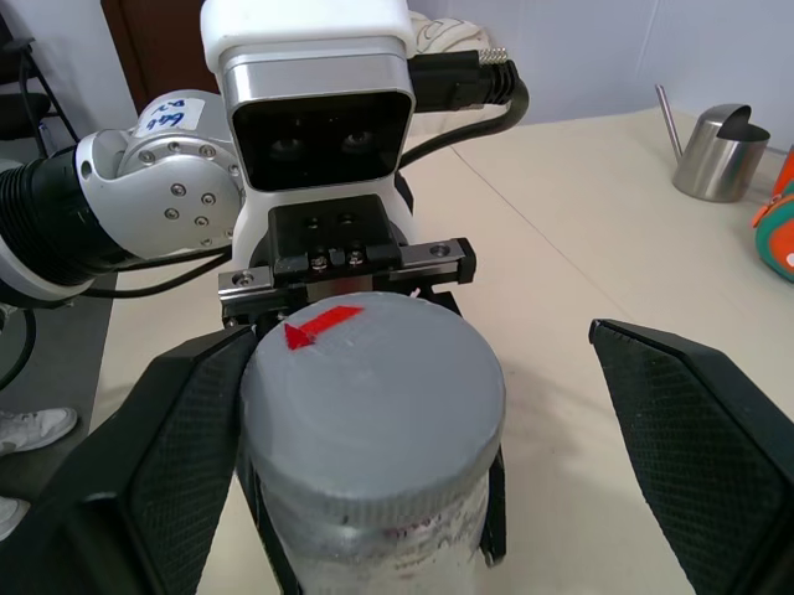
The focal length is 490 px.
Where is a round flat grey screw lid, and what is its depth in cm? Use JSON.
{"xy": [374, 397], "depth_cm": 8.7}
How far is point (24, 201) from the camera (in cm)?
20.9
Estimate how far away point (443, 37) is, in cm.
122.9
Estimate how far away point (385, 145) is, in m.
0.132
